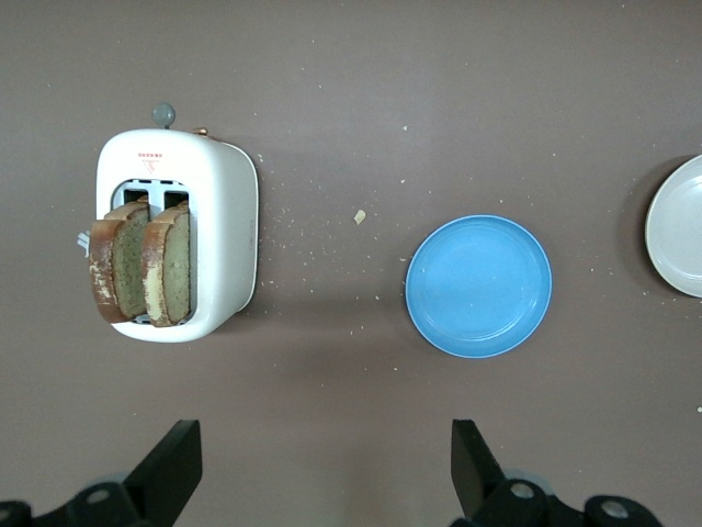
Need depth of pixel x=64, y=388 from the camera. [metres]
0.634 m

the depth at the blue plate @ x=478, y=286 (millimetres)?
591 mm

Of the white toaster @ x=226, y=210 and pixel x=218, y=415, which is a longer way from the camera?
pixel x=218, y=415

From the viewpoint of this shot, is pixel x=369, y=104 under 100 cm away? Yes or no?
yes

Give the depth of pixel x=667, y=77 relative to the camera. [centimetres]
54.6 cm

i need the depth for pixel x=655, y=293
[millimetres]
594 mm

